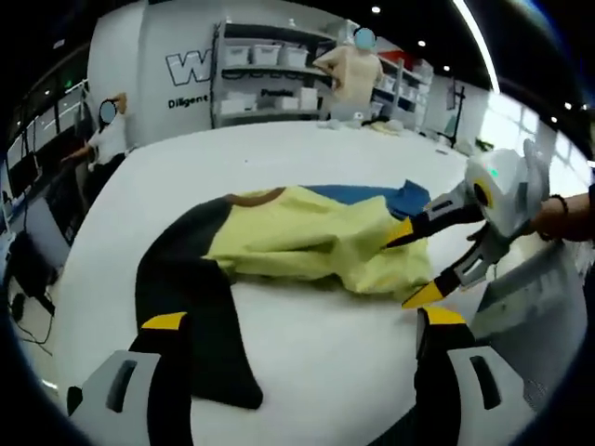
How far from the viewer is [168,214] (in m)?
0.305

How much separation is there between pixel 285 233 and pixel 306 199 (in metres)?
0.137

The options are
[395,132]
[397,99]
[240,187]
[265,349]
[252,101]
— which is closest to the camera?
[265,349]

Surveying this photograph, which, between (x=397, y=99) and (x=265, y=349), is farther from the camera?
(x=397, y=99)

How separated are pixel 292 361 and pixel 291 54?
254.1cm

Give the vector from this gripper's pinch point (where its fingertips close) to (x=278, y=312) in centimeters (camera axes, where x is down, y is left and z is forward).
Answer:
(4.5, 2.2, 6.8)

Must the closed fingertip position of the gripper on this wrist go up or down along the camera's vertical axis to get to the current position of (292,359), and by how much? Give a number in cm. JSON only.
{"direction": "down", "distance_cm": 7.7}

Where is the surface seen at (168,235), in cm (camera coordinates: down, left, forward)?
(1.9, 18.8, 23.4)

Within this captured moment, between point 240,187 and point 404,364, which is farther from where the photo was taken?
point 240,187

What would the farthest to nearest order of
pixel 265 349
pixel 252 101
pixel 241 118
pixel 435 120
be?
pixel 435 120 → pixel 241 118 → pixel 252 101 → pixel 265 349

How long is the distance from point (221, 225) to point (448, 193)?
311 millimetres

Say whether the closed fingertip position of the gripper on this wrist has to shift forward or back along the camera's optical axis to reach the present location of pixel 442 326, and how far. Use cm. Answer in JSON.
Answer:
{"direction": "back", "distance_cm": 5.9}

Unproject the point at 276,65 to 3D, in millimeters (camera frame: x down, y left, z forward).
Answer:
(-1723, 275, 1655)

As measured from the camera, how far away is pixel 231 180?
41.5 cm

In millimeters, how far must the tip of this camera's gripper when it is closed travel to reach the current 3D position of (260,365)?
91

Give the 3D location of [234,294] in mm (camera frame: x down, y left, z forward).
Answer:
(81, 75, 204)

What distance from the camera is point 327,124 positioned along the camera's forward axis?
997 millimetres

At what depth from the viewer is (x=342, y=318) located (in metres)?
0.190

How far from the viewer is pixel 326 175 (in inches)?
18.56

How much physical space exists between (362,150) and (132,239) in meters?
0.745

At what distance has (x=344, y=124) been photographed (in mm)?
1190

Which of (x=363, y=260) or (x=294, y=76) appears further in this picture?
(x=294, y=76)

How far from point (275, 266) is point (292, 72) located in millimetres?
2809

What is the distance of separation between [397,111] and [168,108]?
12.086 feet

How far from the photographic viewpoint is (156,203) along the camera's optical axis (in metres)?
0.329

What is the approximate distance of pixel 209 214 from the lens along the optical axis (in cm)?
28.7

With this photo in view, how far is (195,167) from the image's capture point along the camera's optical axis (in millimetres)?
473
